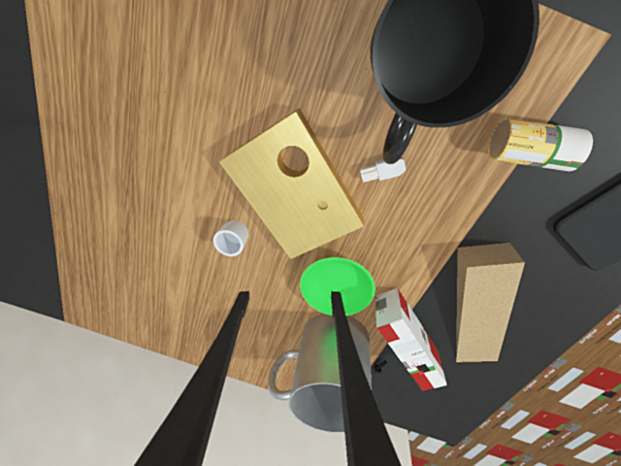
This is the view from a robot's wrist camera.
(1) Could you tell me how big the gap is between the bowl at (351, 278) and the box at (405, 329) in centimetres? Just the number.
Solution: 0.8
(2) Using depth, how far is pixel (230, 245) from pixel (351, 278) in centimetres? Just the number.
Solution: 14.4
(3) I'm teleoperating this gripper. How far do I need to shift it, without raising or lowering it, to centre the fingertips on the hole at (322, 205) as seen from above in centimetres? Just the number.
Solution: 3.3
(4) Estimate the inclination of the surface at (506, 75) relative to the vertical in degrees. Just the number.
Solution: 1
